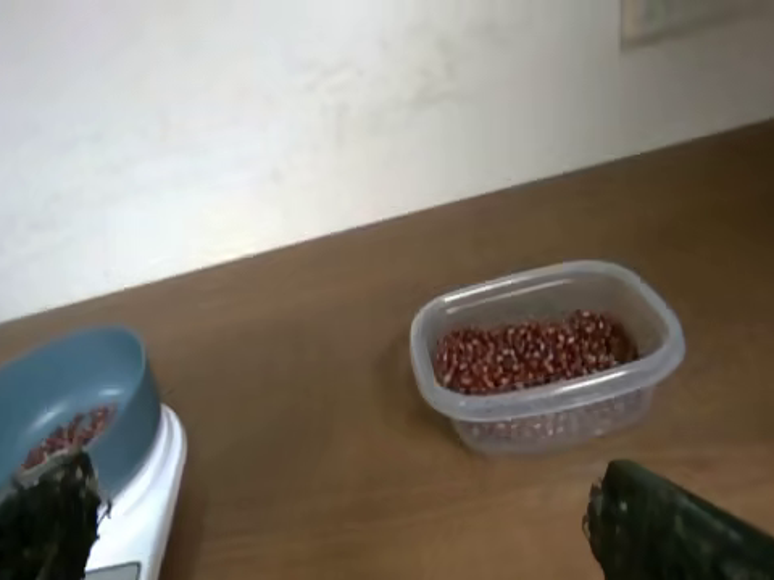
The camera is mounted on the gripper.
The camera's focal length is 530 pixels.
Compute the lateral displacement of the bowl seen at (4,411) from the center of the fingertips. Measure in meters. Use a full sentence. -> The side offset from the fingertips to the bowl seen at (4,411) works out to 0.282 m left.
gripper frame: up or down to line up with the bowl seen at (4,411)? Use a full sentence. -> In the gripper's own frame, pointing straight at the bowl seen at (4,411) requires the gripper to move down.
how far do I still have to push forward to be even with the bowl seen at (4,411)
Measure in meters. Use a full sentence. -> The forward offset of the bowl seen at (4,411) from the gripper's fingertips along the approach axis is 0.266 m.
